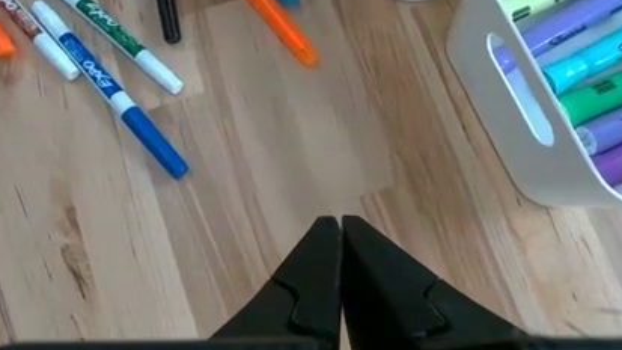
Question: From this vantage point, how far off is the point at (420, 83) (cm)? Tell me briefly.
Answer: Roughly 28.5 cm from the viewpoint.

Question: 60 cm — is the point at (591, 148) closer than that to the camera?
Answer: yes

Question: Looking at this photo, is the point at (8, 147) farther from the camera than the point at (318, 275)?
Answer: yes

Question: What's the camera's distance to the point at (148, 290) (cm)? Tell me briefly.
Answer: That's 25.9 cm.

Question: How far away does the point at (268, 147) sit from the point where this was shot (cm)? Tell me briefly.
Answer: It's about 27.4 cm away.

